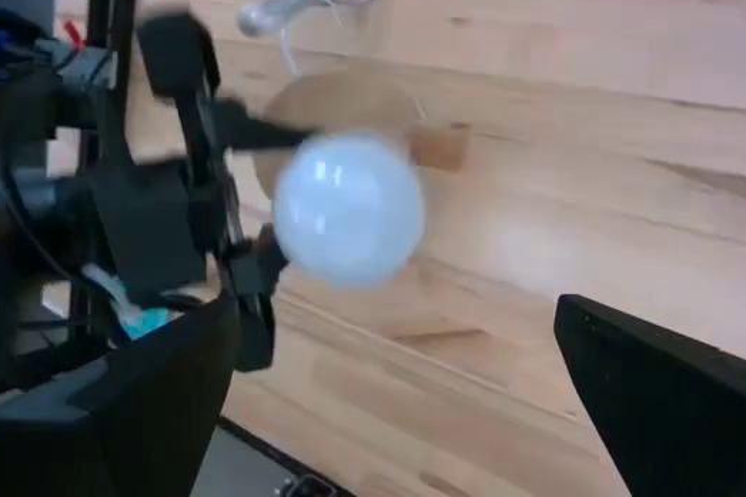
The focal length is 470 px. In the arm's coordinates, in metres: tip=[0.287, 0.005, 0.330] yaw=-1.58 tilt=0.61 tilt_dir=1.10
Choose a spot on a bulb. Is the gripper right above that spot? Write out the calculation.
Bulb: at (347, 203)
Where the gripper would land: (590, 228)
Offset right in the image ≈ -0.044 m
Offset up in the image ≈ 0.026 m
Image right, in the arm's axes = (cos(yaw), sin(yaw)) = (cos(-1.58), sin(-1.58)) = (-0.009, -1.000)
Image up, in the arm's axes = (-sin(yaw), cos(yaw)) = (1.000, -0.009)
Move = offset right · image right + offset up · image up = -0.044 · (-0.009, -1.000) + 0.026 · (1.000, -0.009) = (0.026, 0.044) m
Target = tip + move = (0.287, 0.005) + (0.026, 0.044) = (0.313, 0.049) m
Distance to move = √(0.026² + 0.044²) = 0.051 m
Lined up (within 0.02 m)? 0.051 ≥ 0.02, so no
